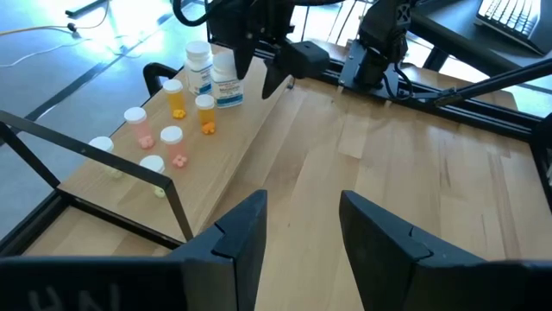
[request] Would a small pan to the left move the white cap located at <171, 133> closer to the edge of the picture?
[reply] no
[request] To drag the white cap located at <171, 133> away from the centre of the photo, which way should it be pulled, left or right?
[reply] left
